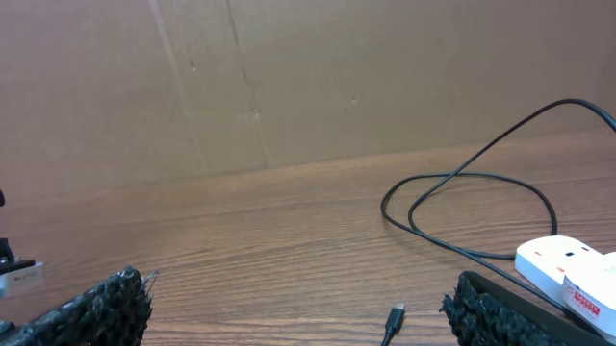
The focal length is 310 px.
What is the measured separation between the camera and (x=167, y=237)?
0.490 meters

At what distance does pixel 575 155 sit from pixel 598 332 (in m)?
0.352

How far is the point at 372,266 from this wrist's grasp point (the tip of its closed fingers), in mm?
280

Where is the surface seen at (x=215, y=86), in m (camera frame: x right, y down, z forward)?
(-0.175, -0.166, 0.606)

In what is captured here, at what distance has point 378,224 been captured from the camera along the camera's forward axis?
42.1 centimetres

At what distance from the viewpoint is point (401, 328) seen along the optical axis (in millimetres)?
280

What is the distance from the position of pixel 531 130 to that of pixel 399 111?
0.804 ft

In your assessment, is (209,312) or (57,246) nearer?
(209,312)

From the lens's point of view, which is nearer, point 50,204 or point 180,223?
point 180,223

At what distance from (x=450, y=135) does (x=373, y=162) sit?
0.158 meters

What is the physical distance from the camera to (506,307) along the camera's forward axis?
7.2cm

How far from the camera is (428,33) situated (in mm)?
529

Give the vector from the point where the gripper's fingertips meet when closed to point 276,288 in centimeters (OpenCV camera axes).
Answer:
(-3.2, 9.7, 25.6)

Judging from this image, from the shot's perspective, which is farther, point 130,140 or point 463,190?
point 130,140

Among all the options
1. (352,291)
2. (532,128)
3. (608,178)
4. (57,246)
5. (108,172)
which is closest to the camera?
(352,291)

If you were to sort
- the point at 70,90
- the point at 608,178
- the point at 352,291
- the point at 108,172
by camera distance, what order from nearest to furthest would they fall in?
the point at 352,291 → the point at 608,178 → the point at 70,90 → the point at 108,172

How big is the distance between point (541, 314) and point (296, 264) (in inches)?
13.02

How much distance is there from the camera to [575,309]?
9.72 inches

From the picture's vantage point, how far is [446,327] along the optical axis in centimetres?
27.2

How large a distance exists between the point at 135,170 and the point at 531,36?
32.01 inches

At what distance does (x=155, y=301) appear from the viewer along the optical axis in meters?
0.367

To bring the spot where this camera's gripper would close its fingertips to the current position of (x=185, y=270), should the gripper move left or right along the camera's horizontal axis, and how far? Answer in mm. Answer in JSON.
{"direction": "left", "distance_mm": 157}

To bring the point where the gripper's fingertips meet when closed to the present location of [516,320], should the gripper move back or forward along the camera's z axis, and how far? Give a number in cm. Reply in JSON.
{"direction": "back", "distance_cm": 2.6}

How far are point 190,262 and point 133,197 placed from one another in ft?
1.068

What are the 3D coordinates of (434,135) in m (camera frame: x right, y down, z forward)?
(0.249, -0.068, 0.600)

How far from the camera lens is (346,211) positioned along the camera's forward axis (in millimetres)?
461

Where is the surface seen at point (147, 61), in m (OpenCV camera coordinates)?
(-0.304, -0.211, 0.600)
